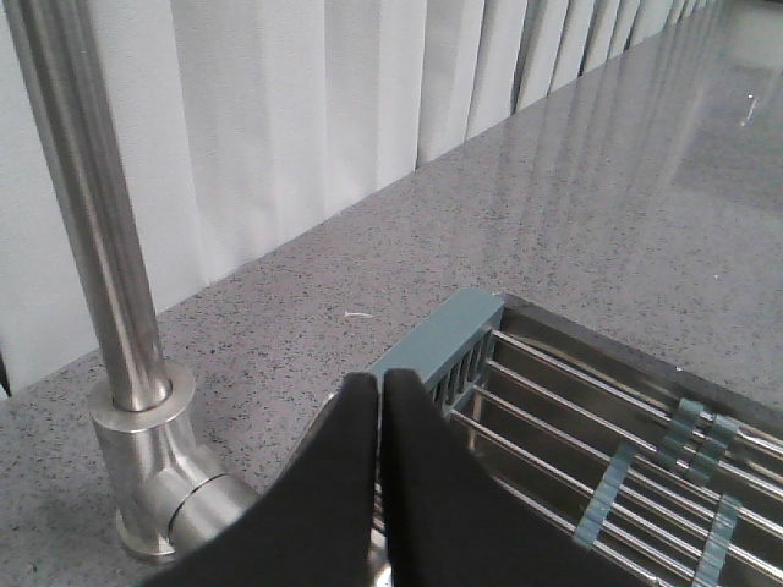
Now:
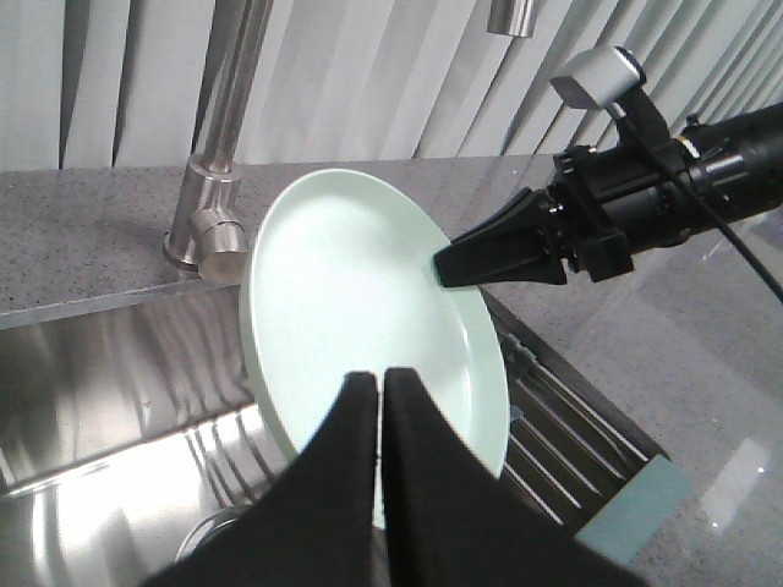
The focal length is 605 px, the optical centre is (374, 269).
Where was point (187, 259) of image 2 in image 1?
[165, 549]
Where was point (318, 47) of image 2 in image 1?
[242, 86]
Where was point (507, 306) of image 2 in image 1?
[652, 352]
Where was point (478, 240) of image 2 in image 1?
moved
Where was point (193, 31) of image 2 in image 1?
[31, 155]
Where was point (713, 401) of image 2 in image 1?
out of view
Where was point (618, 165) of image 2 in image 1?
moved
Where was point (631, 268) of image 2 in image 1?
moved
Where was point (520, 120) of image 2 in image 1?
[524, 60]
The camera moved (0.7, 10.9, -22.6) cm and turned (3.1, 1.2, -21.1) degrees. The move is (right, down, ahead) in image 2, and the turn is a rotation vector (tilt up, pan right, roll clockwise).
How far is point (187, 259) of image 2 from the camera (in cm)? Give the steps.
Same point in image 1: (165, 549)
Lens distortion: small
With the camera's turn undone = (165, 549) rotated by (-3.1, -1.2, 21.1) degrees = (50, 491)
Disparity in y = 491 - 259 = 232 px
Pixels from centre = 491 - 269 = 222 px
Depth = (focal length * move down - pixels from centre * move ahead) / disparity = (605 * 10.9 - 222 * (-22.6)) / 232 = (6594.5 - (-5017.2)) / 232 = 11611.7 / 232 = 50.1 cm
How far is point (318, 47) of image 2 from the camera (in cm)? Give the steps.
Same point in image 1: (242, 86)
Lens distortion: small
With the camera's turn undone = (242, 86) rotated by (-3.1, -1.2, 21.1) degrees = (299, 83)
Disparity in y = 83 - 47 = 36 px
Pixels from centre = 83 - 269 = -186 px
Depth = (focal length * move down - pixels from centre * move ahead) / disparity = (605 * 10.9 - (-186) * (-22.6)) / 36 = (6594.5 - 4203.6) / 36 = 2390.9 / 36 = 66.4 cm
